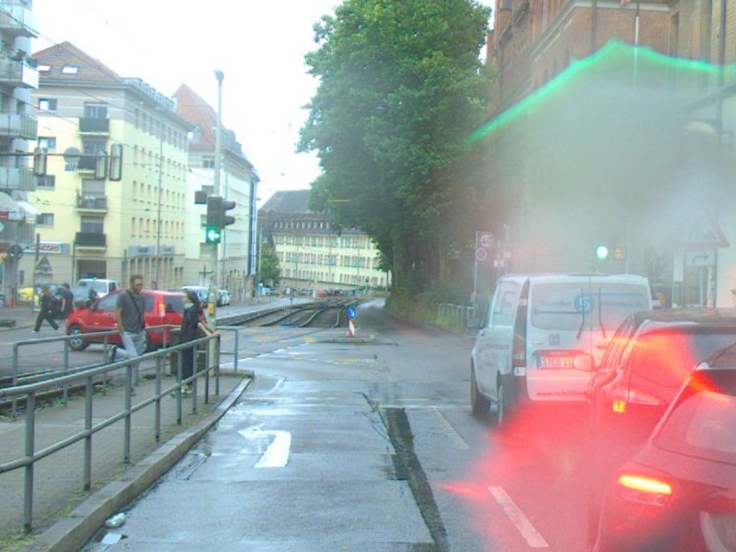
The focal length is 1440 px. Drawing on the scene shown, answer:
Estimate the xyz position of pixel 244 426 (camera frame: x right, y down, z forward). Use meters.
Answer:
(-1.50, 1.75, 17.72)

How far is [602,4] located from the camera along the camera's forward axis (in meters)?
52.8

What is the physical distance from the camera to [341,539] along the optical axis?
917 cm

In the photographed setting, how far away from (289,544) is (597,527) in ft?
15.5

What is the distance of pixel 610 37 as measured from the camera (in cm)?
5279

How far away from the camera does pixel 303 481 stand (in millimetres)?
12173

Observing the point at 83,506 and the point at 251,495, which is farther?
the point at 251,495

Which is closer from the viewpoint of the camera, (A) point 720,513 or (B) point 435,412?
(A) point 720,513

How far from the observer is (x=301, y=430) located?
16.9 metres

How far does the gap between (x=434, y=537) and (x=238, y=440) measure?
6.96m

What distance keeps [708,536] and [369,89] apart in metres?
75.0

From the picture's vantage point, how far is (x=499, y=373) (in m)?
17.2

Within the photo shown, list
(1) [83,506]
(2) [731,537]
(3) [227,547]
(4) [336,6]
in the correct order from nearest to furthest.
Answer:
1. (2) [731,537]
2. (3) [227,547]
3. (1) [83,506]
4. (4) [336,6]

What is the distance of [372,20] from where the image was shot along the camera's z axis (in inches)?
3052

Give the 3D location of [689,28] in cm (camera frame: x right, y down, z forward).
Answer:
(691, -508, 3059)

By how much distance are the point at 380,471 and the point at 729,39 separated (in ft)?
55.4

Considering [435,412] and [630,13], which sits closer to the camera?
[435,412]

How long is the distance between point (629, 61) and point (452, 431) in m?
38.2

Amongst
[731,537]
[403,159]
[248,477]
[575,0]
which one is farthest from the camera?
[403,159]

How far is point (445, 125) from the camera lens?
76.2 metres

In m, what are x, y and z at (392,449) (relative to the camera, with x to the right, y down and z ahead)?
(0.27, 1.73, 15.05)

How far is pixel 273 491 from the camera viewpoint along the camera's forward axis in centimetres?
1157

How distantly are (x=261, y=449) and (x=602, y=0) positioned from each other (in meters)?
40.6
